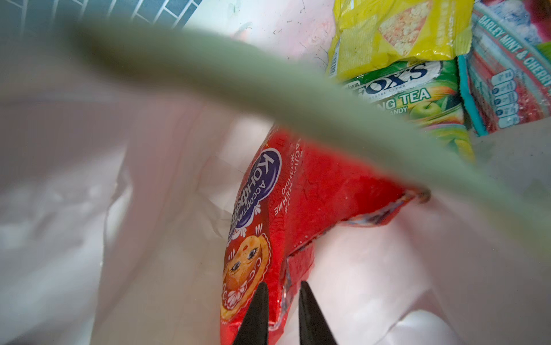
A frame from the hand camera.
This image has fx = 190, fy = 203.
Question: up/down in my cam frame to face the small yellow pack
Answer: up

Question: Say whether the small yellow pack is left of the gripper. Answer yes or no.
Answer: No.

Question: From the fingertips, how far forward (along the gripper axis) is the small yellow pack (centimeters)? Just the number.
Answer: 16.7

